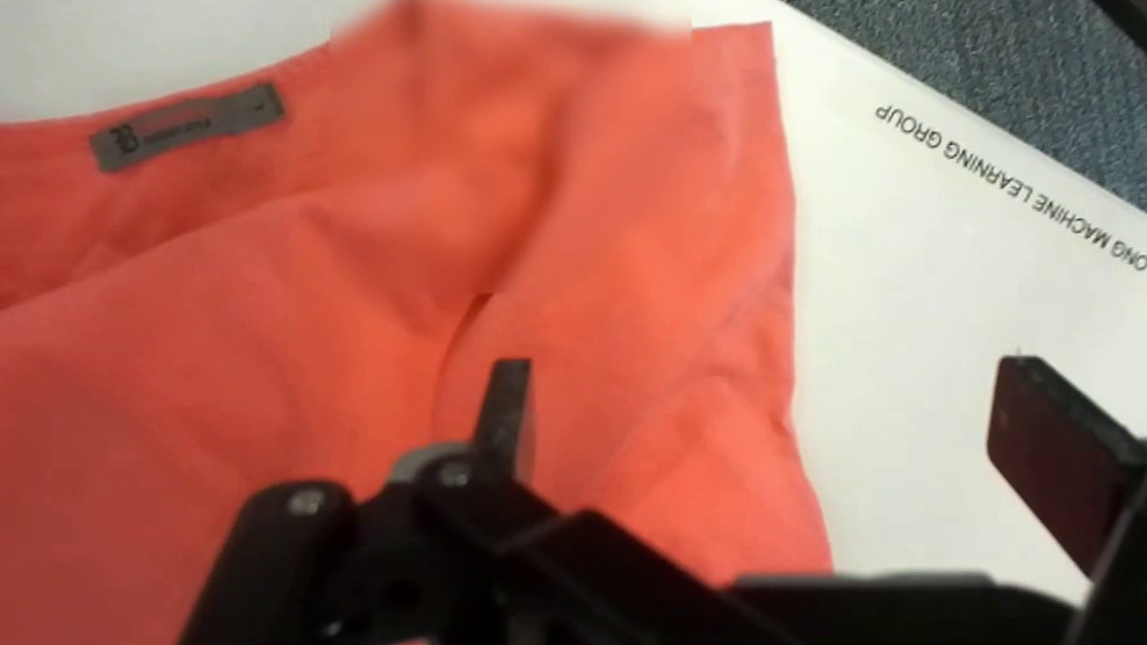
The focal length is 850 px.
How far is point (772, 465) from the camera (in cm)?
30.6
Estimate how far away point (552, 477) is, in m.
0.294
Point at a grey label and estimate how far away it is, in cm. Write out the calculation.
Location: (188, 128)
Edge pixels: (93, 154), (280, 95)
Size in pixels = sqrt((280 - 93)^2 + (154 - 95)^2) = 196 px
Physical size: about 6.5 cm
Depth = focal length * physical size / size in pixels = 850 * 6.5 / 196 = 28.2 cm
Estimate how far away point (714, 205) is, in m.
0.297
